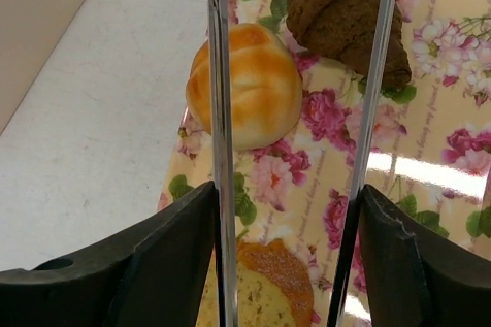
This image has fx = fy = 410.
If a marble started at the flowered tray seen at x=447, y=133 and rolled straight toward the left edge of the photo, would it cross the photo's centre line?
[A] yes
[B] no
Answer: A
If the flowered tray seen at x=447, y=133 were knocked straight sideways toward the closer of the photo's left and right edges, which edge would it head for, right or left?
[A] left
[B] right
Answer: B
